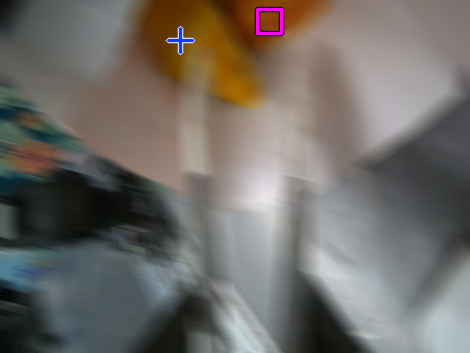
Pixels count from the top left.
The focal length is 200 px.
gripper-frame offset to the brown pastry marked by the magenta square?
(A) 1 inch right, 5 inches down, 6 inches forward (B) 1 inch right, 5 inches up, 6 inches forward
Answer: B
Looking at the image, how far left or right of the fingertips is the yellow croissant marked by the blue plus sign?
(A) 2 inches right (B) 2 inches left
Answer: B
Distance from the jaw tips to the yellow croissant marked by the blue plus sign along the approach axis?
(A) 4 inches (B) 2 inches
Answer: A
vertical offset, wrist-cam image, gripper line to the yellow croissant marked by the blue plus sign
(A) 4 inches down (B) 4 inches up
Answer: B
